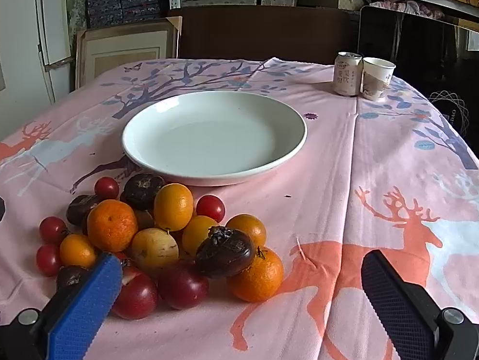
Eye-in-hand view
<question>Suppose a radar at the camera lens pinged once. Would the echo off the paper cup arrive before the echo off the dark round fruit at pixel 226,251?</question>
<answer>No</answer>
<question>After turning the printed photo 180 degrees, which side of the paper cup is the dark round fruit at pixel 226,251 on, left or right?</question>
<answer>Right</answer>
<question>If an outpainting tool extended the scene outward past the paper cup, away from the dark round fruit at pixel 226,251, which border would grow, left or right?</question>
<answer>Right</answer>
